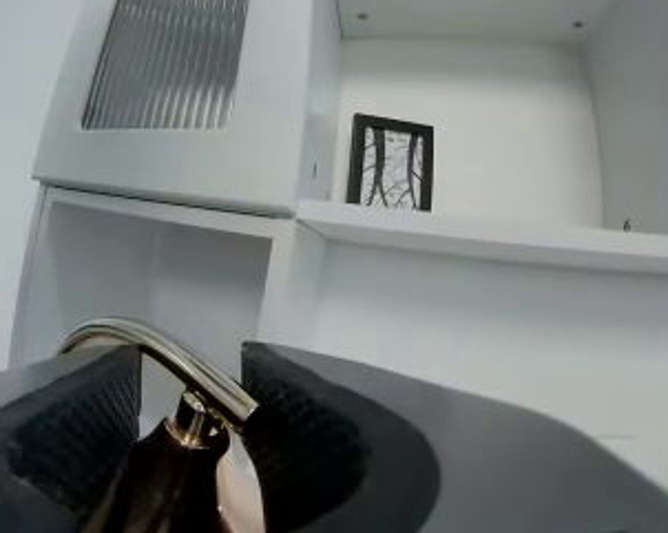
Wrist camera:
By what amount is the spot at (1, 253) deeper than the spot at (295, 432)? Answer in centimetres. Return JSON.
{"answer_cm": 48.0}
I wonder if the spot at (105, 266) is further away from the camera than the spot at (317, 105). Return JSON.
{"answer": true}
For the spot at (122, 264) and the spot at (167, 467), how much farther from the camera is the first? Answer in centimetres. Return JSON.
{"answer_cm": 32.7}
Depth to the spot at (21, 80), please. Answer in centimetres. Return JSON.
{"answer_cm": 57.4}
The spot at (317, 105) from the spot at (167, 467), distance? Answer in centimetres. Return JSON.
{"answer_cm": 28.6}
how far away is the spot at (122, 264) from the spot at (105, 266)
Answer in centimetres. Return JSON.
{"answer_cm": 4.0}
